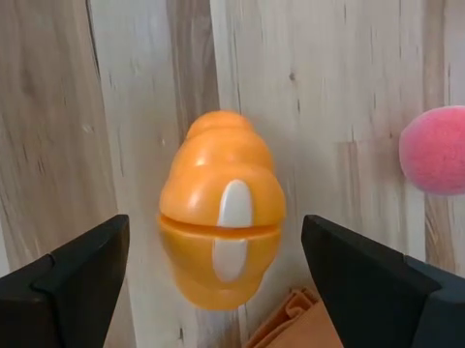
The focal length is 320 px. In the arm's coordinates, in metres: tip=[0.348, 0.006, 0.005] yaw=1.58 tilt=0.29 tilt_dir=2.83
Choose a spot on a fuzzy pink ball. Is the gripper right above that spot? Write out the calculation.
Fuzzy pink ball: at (450, 150)
Where the gripper would land: (222, 231)
Error right in the image ≈ 0.082 m
Error up in the image ≈ 0.028 m
Image right, in the arm's axes = (cos(yaw), sin(yaw)) = (cos(1.58), sin(1.58)) = (-0.009, 1.000)
Image up, in the arm's axes = (-sin(yaw), cos(yaw)) = (-1.000, -0.009)
Move = error right * image right + error up * image up = 0.082 * (-0.009, 1.000) + 0.028 * (-1.000, -0.009) = (-0.029, 0.082) m
New position = tip + move = (0.348, 0.006) + (-0.029, 0.082) = (0.319, 0.088) m
Distance to move = sqrt((-0.029)^2 + 0.082^2) = 0.087 m
Lined up (within 0.02 m)? 0.087 >= 0.02, so no
